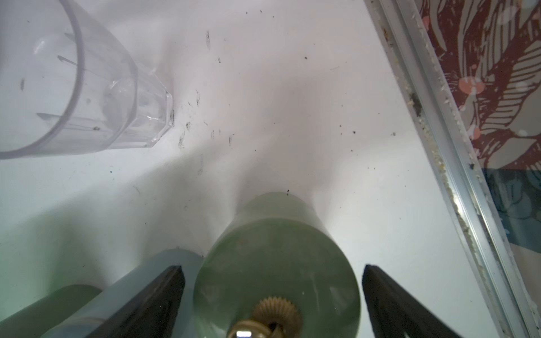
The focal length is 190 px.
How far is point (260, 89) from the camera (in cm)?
16.8
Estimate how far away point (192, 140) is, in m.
0.171
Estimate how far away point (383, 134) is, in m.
0.167
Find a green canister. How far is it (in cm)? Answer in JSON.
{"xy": [281, 231], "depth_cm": 8.4}
